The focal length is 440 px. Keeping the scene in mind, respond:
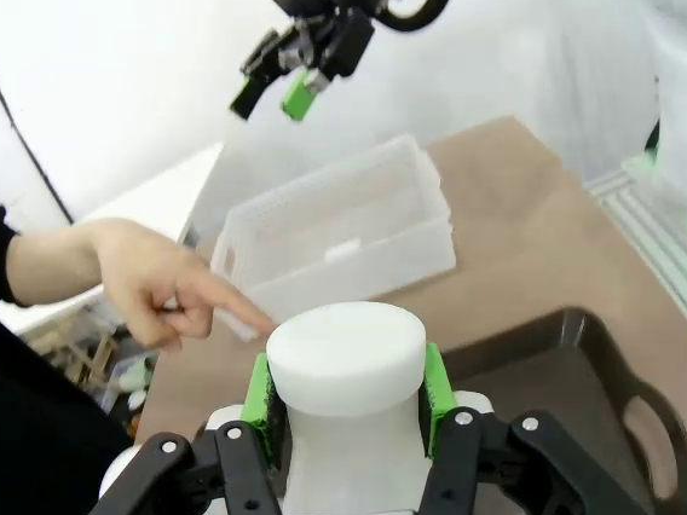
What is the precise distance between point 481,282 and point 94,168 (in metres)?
1.200

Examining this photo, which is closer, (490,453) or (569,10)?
(490,453)

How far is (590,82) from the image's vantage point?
1126mm

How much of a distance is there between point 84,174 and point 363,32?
1.181 m

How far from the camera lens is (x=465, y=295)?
429 millimetres

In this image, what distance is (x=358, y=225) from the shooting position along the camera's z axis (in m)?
0.585

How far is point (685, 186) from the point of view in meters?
0.604

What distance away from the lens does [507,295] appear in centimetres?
40.5

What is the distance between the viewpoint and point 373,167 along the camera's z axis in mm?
598

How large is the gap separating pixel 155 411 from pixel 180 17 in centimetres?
94.6

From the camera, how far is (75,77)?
1.001 metres

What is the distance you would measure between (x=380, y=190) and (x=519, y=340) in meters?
0.327

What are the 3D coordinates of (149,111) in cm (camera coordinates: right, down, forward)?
(-53.5, -40.3, 108.6)

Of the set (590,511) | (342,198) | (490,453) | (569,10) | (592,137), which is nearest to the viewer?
(590,511)

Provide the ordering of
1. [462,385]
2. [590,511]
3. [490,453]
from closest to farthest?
1. [590,511]
2. [490,453]
3. [462,385]

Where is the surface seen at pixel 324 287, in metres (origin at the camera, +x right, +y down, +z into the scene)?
(-0.020, 0.031, 0.461)

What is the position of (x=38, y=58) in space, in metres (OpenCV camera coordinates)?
(-0.873, -0.572, 0.949)

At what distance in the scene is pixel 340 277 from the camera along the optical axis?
455 millimetres

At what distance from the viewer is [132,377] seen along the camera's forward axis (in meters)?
1.685

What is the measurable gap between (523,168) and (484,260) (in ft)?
0.569

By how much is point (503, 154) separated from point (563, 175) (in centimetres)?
10.6

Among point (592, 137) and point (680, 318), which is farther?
point (592, 137)

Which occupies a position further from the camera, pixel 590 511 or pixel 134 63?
pixel 134 63
